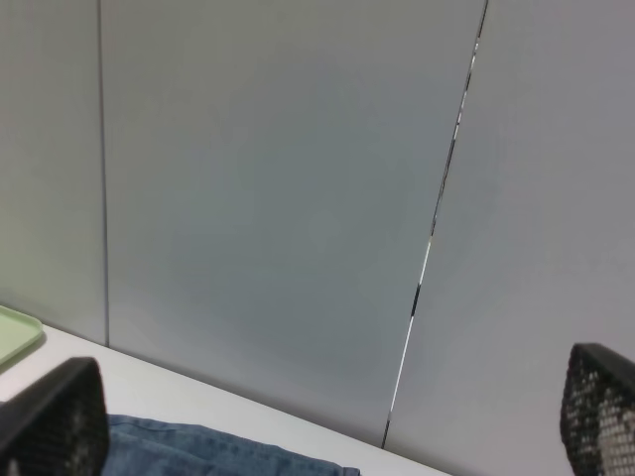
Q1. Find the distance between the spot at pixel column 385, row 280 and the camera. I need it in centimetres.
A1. 64.5

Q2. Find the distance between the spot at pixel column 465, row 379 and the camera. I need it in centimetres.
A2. 66.2

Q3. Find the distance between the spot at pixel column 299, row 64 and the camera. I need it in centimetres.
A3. 58.4

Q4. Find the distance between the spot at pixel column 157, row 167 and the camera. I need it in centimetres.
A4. 69.0

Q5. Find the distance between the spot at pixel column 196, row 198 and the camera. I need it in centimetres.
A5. 68.9

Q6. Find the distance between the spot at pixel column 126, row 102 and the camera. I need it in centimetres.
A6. 67.0

